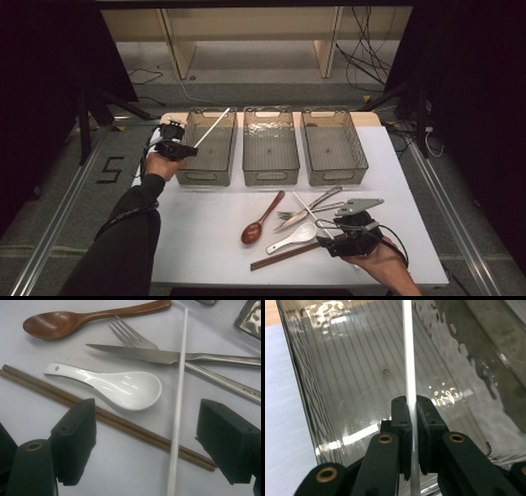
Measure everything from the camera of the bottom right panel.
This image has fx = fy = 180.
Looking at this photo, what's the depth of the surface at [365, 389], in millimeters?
198

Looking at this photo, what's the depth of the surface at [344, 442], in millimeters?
175

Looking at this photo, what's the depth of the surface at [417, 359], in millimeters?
219

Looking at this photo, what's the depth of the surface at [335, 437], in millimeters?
175

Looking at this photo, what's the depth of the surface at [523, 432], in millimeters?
145

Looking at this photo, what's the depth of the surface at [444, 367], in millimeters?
218

